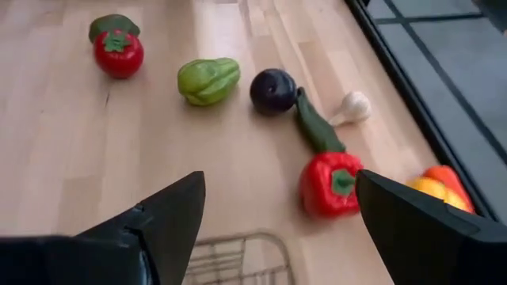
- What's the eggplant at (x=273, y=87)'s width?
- 7 cm
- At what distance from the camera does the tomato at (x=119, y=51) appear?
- 37 cm
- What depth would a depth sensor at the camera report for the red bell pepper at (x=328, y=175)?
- 28 cm
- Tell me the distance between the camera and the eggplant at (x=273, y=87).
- 36 cm
